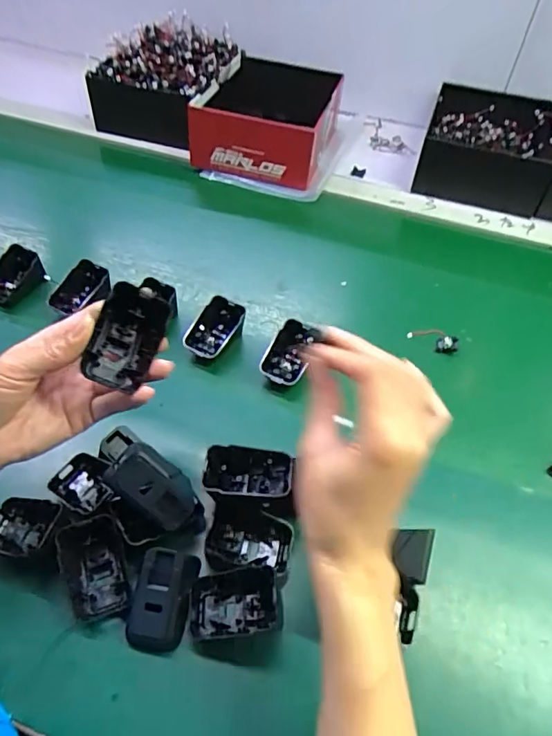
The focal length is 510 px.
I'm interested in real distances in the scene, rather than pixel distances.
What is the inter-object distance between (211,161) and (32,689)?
68.7 cm

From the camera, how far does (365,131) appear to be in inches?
34.73

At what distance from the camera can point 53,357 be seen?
0.32m

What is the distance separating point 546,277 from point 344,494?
1.709ft

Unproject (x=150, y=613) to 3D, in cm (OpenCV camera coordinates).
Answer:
(-9.0, 17.6, 36.2)

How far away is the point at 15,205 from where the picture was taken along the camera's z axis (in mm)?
846

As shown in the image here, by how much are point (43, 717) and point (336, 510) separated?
25.6cm

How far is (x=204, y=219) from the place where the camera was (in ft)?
2.47

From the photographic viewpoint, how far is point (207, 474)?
40.1 cm

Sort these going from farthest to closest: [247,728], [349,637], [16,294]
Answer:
[16,294], [247,728], [349,637]

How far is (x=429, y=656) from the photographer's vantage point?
37.2cm

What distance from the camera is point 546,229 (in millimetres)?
727

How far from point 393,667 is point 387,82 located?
995 millimetres

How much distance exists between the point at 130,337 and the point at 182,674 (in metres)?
0.24

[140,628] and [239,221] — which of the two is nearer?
[140,628]

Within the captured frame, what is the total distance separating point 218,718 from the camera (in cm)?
34.0

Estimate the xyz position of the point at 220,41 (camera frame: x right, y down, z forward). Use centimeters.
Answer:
(-9.8, -57.5, 89.4)

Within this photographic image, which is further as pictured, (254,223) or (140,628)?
(254,223)

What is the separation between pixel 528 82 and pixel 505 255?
1.235 feet

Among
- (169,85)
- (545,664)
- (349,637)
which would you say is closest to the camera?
(349,637)

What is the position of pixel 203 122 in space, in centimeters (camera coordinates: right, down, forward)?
(-10.3, -35.0, 72.2)

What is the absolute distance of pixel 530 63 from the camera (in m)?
0.81

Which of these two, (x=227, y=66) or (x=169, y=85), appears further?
(x=227, y=66)
